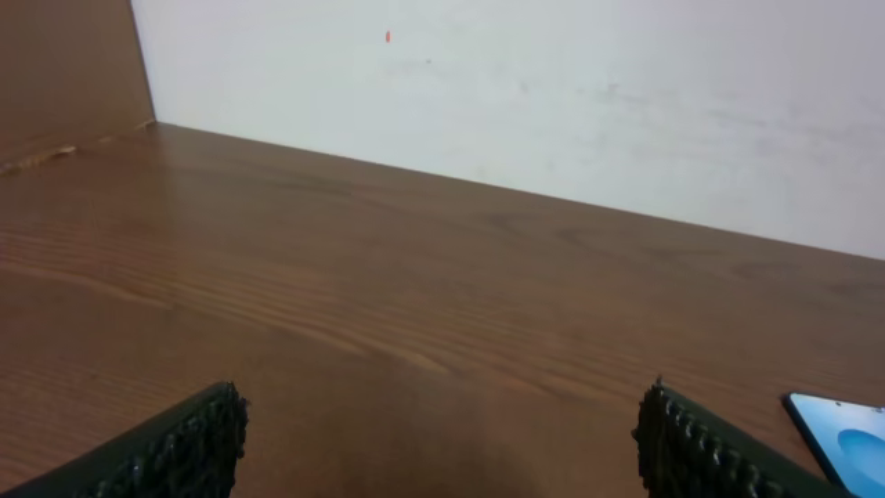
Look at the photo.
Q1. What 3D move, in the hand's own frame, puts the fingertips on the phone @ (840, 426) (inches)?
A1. Measured from the fingertips in the gripper's frame, the phone @ (840, 426) lies 10.9 inches right, 7.0 inches down and 6.1 inches forward.

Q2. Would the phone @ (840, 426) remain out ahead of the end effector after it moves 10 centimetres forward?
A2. Yep.

